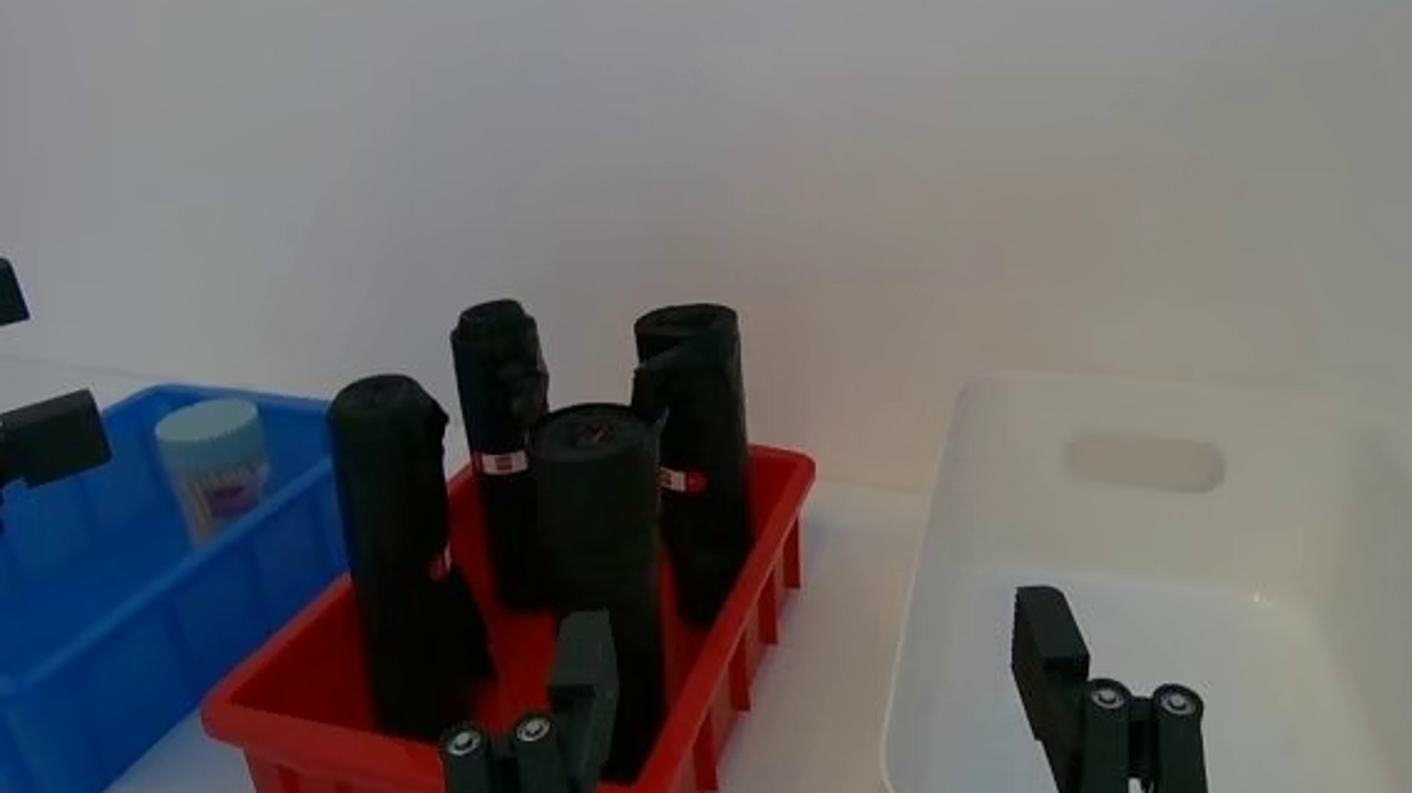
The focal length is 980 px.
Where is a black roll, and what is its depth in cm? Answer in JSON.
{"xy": [423, 632], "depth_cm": 39.6}
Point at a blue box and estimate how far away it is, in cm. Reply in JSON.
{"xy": [125, 620], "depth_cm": 39.8}
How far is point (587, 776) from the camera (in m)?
0.142
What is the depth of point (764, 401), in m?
0.628
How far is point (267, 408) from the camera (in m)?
0.573
